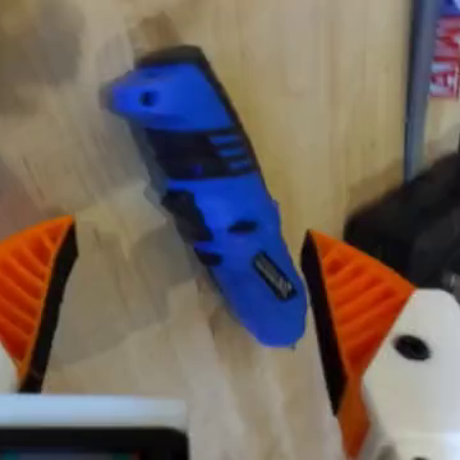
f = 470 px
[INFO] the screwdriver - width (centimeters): 4.7
